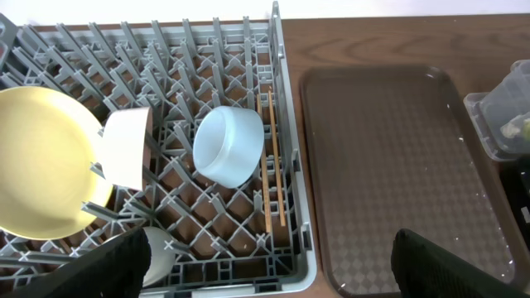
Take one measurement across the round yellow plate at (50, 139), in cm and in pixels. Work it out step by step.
True size ≈ 18.3 cm
Edge pixels: (56, 91), (56, 237)
Size in the image = 237 - 91 = 146 px
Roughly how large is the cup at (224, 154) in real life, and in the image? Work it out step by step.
True size ≈ 10.2 cm
Edge pixels: (216, 181), (240, 108)
Size in the image = √((240 - 216)² + (181 - 108)²) = 77 px
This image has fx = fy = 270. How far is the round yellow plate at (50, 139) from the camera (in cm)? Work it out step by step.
Depth = focal length × true size / size in the image = 270 × 18.3 / 146 = 33.8 cm
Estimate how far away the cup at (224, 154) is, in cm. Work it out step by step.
Depth = focal length × true size / size in the image = 270 × 10.2 / 77 = 35.8 cm
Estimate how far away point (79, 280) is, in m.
0.064
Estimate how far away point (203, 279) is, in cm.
36.3
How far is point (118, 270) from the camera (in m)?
0.080
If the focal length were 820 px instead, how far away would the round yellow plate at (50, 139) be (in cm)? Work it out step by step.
Depth = focal length × true size / size in the image = 820 × 18.3 / 146 = 102.8 cm
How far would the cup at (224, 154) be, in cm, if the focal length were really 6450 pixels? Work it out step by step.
Depth = focal length × true size / size in the image = 6450 × 10.2 / 77 = 854.4 cm
